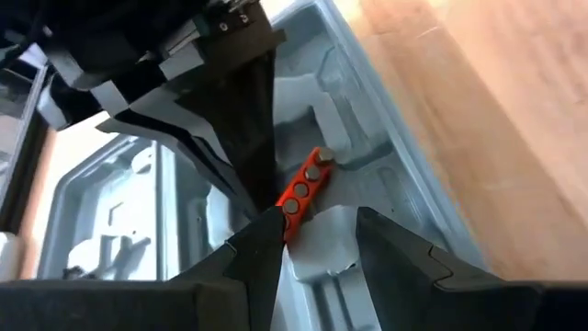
- How much should the claw move across and up or down to aim at the red bit holder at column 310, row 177? Answer in inches. Answer in a sentence.
- The end effector points straight at the red bit holder after shifting 0.2 in to the left and 0.4 in up.
- how far forward along the tool axis is the red bit holder relative to the finger tips
Answer in inches. Answer in a sentence.
- The approach depth from the fingertips to the red bit holder is about 0.7 in.
